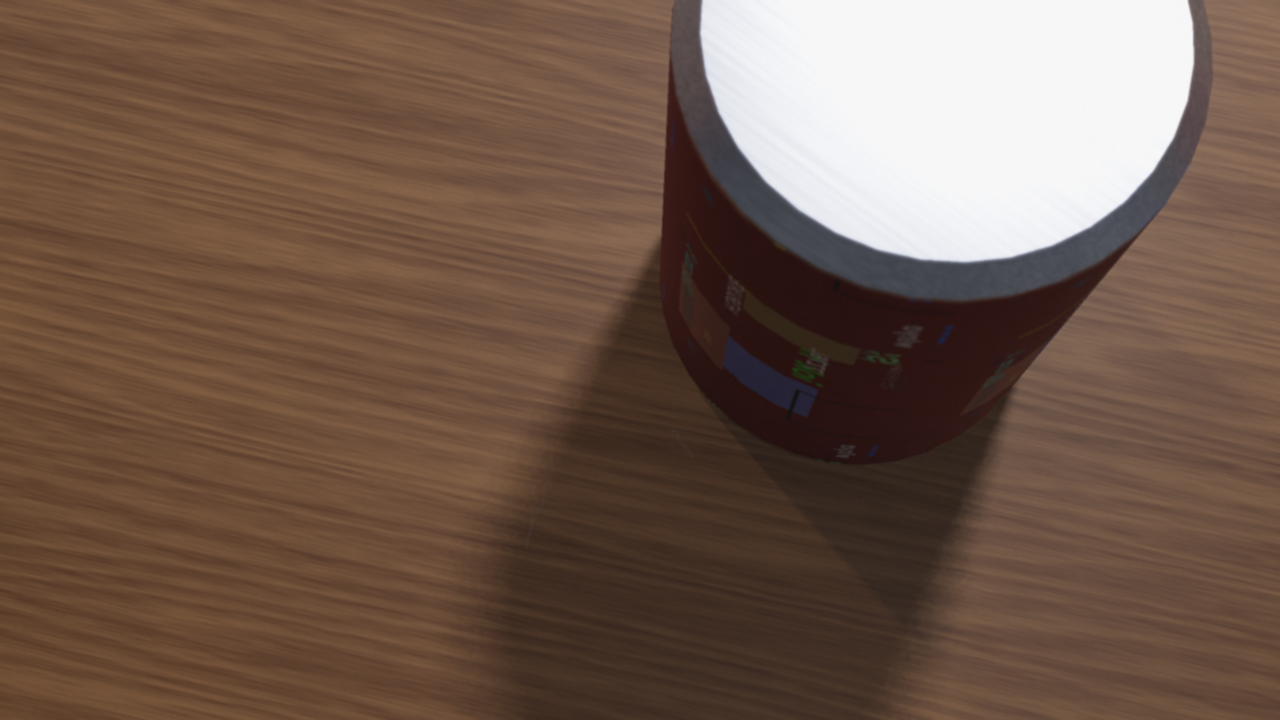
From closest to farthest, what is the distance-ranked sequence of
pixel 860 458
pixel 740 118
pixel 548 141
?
1. pixel 740 118
2. pixel 860 458
3. pixel 548 141

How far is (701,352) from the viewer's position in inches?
11.82

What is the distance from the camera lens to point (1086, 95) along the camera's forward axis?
0.736 ft

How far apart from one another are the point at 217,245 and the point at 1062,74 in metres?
0.18

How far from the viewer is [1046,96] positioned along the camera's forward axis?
22.4 cm

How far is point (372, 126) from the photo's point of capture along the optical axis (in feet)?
1.12

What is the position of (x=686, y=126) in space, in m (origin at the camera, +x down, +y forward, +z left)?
(-0.032, 0.228, -0.006)

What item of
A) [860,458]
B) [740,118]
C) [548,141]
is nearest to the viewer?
[740,118]

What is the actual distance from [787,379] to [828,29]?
0.07 meters

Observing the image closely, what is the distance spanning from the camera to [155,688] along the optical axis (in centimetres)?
31.1

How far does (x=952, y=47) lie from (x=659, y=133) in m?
0.12

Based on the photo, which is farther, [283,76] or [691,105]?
[283,76]

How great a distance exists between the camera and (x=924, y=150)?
0.729ft

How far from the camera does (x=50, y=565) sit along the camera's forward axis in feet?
1.04

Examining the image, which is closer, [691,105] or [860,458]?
[691,105]

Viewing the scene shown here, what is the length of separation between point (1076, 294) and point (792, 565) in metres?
0.10

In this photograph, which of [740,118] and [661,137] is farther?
[661,137]

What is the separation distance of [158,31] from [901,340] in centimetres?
18.5

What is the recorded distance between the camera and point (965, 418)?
0.30m

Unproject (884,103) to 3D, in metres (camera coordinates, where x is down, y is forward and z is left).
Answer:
(-0.034, 0.224, -0.032)

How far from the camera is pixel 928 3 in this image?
0.748ft

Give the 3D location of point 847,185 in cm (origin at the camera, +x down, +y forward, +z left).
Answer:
(-2.3, 22.1, -2.7)

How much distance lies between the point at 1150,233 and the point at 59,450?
21.7 cm
